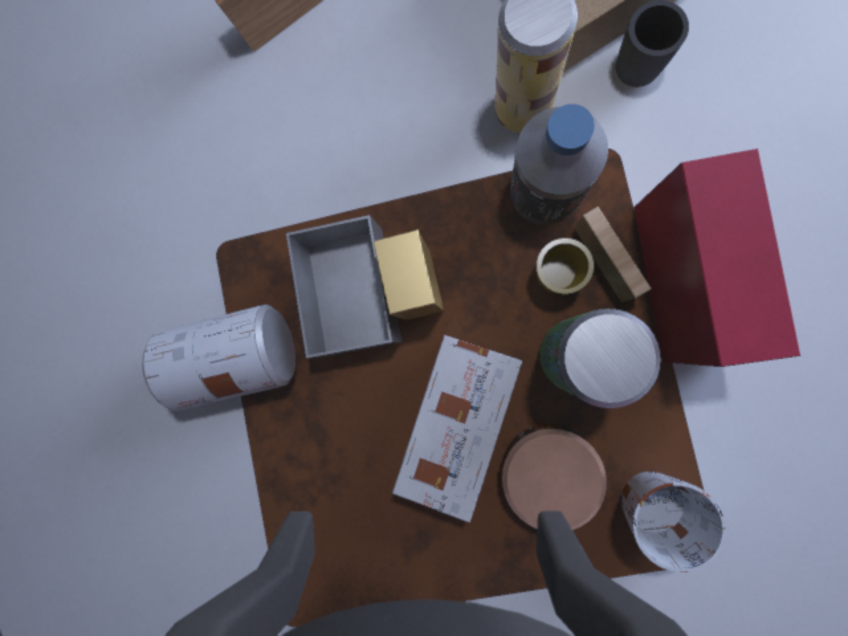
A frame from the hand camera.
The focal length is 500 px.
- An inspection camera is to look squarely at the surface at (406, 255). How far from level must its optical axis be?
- 90°
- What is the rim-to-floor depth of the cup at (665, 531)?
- 5.6 cm
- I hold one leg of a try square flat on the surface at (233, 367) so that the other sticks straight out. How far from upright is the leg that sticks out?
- 22°
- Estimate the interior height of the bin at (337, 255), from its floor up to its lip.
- 4.9 cm
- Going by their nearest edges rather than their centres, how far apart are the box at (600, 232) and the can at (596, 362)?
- 2.9 cm
